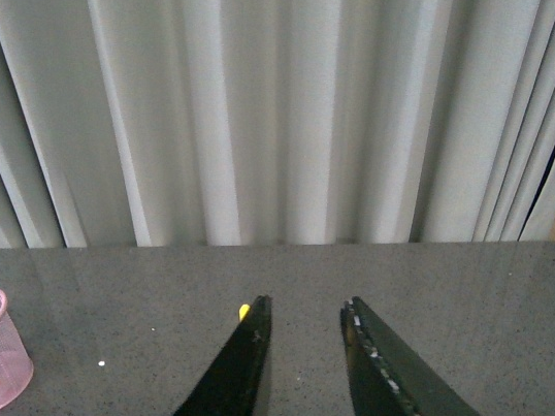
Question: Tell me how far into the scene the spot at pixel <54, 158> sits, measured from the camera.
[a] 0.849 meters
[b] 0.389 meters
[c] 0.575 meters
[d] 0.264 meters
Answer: c

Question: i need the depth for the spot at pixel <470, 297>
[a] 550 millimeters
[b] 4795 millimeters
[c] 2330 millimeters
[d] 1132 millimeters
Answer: a

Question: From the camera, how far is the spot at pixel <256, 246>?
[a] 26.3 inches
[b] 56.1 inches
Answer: a

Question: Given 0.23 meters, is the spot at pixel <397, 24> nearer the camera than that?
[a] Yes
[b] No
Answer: b

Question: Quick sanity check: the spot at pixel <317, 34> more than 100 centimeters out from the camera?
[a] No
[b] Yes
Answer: a

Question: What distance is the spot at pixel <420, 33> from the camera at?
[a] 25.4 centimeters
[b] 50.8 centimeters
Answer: b

